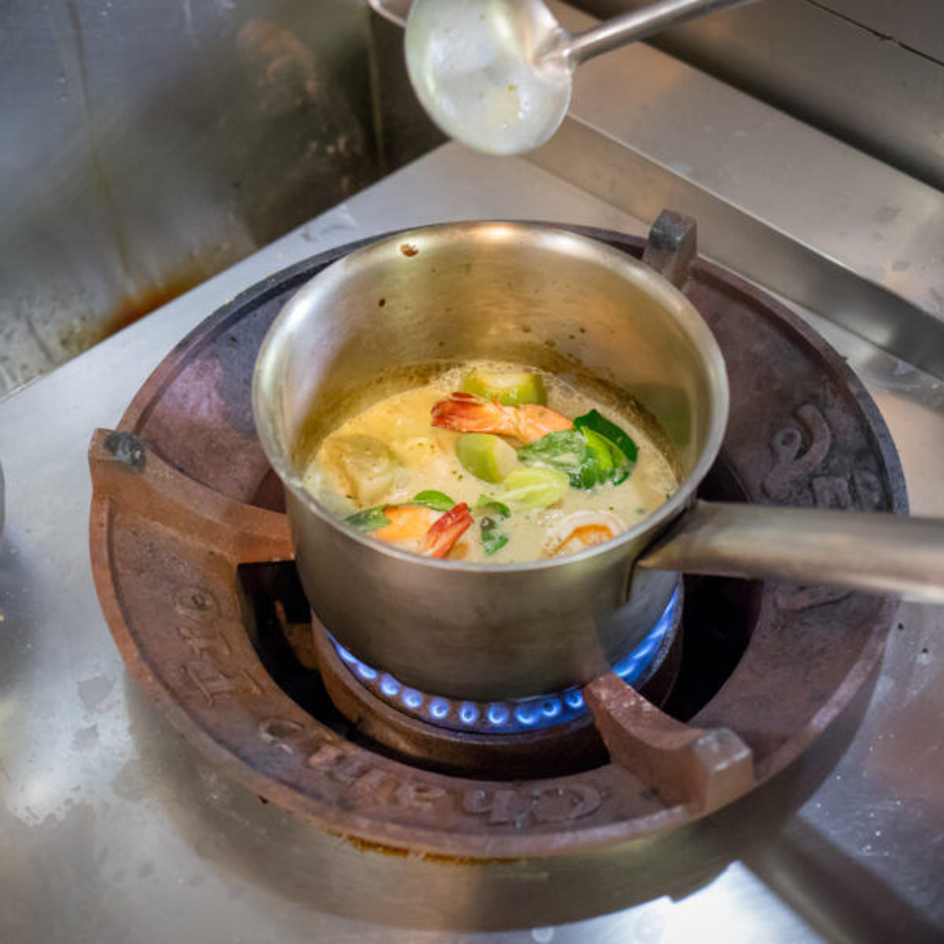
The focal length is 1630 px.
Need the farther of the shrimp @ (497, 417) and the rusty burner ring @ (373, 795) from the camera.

the shrimp

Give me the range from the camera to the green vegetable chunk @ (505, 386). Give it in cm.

63.8 cm

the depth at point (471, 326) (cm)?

63.2 cm

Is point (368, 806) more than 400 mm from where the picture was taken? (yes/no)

yes

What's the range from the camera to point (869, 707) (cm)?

57.3 cm

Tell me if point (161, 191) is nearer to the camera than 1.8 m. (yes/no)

yes

